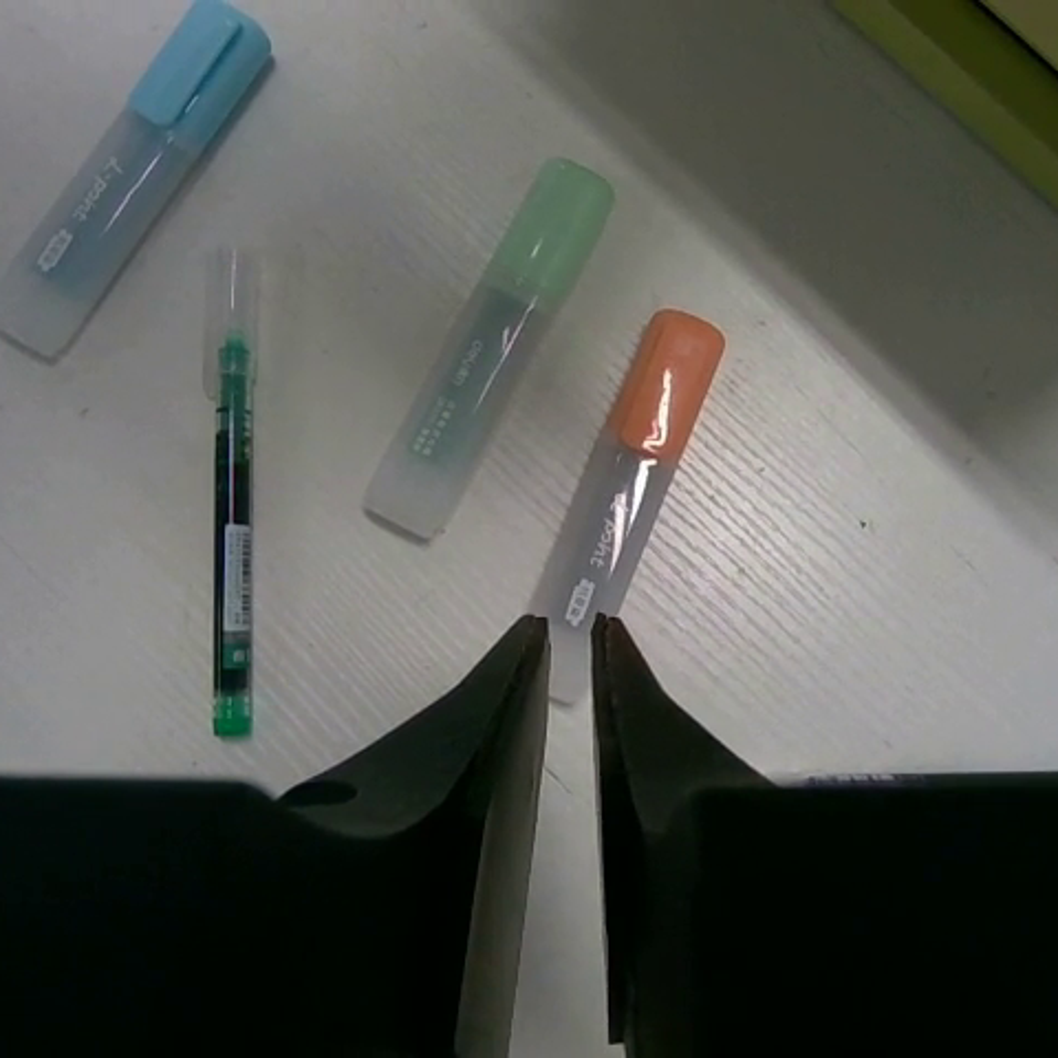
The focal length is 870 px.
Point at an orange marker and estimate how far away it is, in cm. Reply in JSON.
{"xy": [594, 560], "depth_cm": 24.2}
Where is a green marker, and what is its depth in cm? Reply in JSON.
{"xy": [236, 270], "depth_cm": 25.7}
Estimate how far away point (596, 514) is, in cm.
24.6
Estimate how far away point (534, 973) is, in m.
0.241
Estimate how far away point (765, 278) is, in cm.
26.7
